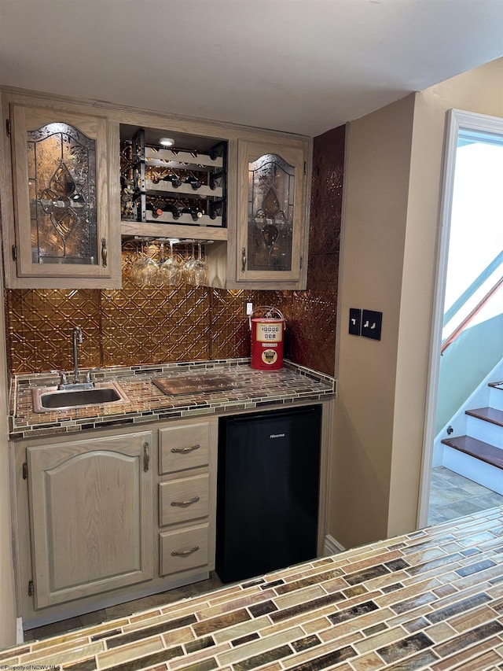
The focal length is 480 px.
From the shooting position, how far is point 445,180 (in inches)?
84.3

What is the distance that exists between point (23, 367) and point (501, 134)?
2.60m

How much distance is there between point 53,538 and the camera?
2.11 meters

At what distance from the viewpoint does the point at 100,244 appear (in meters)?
2.37

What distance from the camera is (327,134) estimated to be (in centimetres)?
264

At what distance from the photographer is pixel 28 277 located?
87.8 inches

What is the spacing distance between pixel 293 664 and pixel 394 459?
1.59m

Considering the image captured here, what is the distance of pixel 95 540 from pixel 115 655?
4.96ft

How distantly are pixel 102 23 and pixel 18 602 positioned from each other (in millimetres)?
2243

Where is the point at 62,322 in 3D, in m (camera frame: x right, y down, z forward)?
(-1.01, -0.07, 2.59)

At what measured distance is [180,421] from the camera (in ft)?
7.55

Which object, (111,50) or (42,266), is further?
(42,266)

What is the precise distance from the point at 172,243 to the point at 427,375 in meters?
1.54

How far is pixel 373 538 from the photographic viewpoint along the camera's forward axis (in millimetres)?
2389

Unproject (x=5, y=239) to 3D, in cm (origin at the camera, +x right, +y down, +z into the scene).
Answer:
(-110, -43, 217)

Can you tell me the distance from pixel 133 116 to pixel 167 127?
0.17 meters

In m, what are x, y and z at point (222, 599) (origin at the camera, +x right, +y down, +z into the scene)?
(-0.06, 0.53, 0.98)

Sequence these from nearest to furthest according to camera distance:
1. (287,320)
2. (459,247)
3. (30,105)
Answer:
1. (30,105)
2. (287,320)
3. (459,247)

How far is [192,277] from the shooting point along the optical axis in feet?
8.96

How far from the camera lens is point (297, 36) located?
1567mm

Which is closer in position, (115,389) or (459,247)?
(115,389)

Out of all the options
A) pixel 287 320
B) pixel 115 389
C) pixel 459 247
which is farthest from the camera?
pixel 459 247

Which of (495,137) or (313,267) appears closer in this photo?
(495,137)
